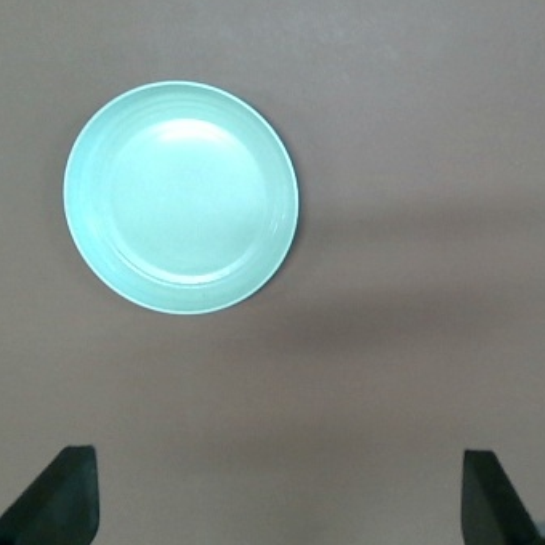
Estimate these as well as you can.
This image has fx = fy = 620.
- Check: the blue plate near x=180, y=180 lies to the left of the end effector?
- Yes.
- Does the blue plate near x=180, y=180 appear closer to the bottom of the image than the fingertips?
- No.
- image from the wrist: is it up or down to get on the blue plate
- Up.
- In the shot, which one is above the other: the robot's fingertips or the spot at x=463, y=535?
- The robot's fingertips.
